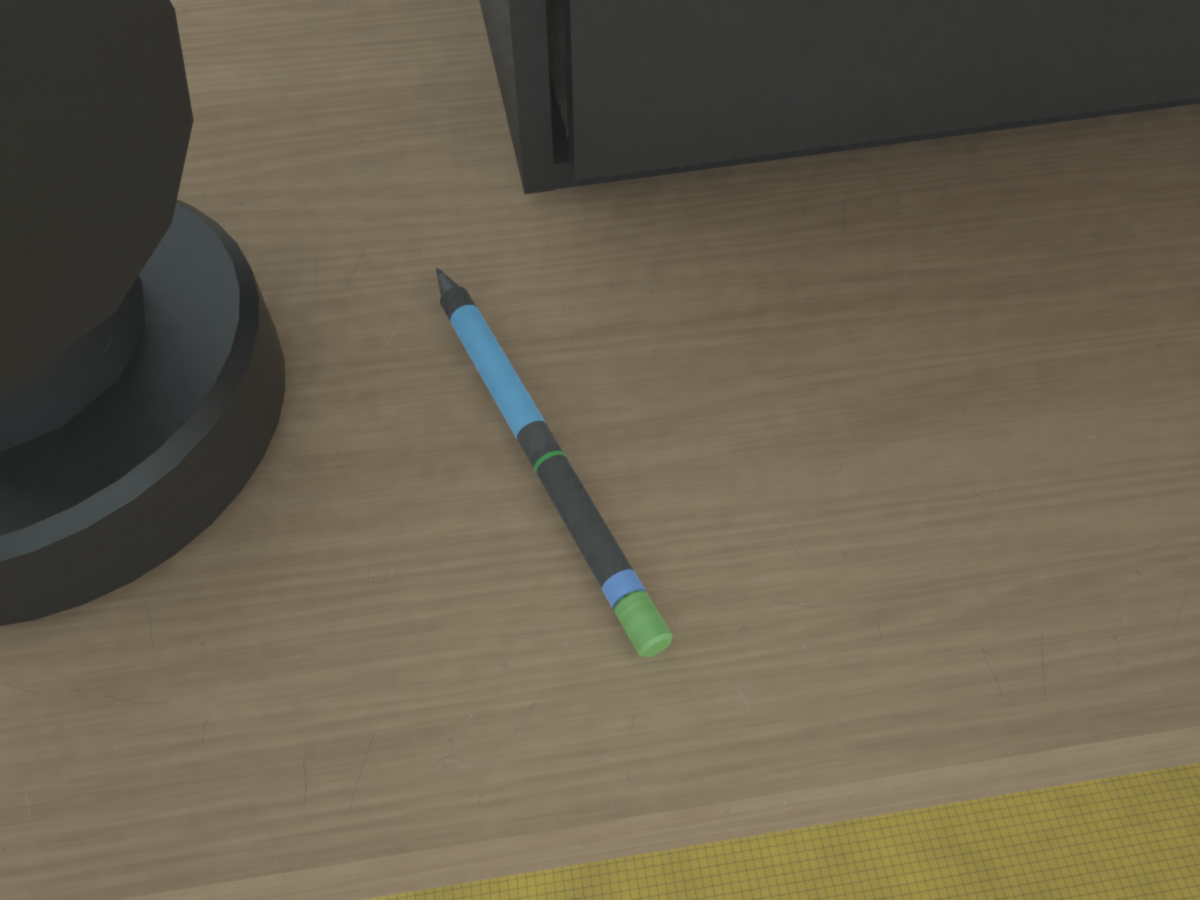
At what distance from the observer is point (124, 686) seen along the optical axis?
23.5 cm

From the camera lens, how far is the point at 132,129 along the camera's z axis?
0.645 ft

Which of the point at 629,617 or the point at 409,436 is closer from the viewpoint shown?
the point at 629,617

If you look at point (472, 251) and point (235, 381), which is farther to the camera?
point (472, 251)

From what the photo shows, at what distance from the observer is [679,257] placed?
1.053 feet

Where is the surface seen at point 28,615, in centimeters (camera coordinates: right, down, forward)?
(-14.1, 4.1, 23.9)

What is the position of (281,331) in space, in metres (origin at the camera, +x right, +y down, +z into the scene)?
(-0.099, -0.037, 0.302)

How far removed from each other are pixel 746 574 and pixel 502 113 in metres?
0.209

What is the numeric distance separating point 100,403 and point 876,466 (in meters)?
0.205

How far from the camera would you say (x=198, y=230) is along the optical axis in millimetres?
278

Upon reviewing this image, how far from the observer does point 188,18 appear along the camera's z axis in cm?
40.3

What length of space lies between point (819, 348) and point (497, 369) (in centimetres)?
9.9

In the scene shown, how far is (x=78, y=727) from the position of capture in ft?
0.753

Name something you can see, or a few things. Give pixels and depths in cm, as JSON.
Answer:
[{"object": "pen", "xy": [556, 474], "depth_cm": 26.0}]

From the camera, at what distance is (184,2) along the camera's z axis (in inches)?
16.15

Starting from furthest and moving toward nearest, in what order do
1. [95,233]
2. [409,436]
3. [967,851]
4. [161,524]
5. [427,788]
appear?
[967,851], [409,436], [161,524], [427,788], [95,233]

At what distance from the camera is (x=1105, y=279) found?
12.39 inches

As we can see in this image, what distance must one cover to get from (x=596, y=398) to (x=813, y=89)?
0.126m
